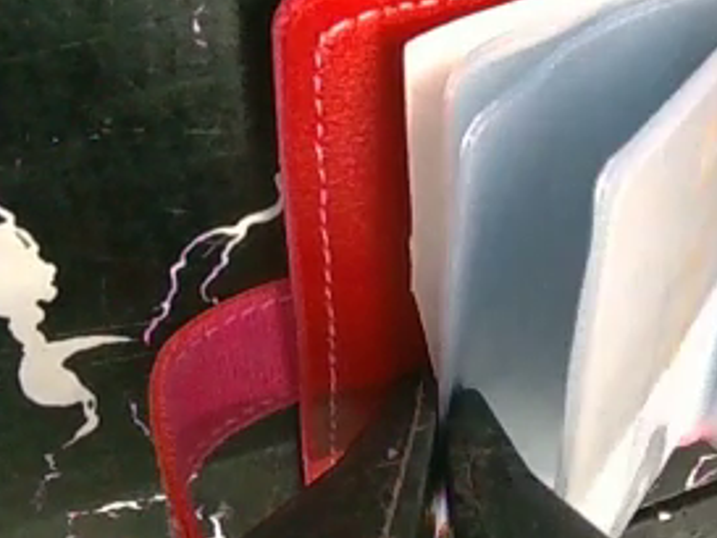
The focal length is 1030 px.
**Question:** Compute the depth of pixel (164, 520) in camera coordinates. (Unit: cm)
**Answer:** 15.1 centimetres from the camera.

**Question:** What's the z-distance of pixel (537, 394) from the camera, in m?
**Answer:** Looks like 0.140 metres.

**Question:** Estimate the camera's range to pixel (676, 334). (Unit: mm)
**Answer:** I'd estimate 146 millimetres.

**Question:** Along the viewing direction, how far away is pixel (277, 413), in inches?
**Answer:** Somewhere near 5.7 inches.

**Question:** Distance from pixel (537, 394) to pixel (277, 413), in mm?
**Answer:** Just about 36 millimetres.

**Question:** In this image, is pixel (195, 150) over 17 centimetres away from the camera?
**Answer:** no

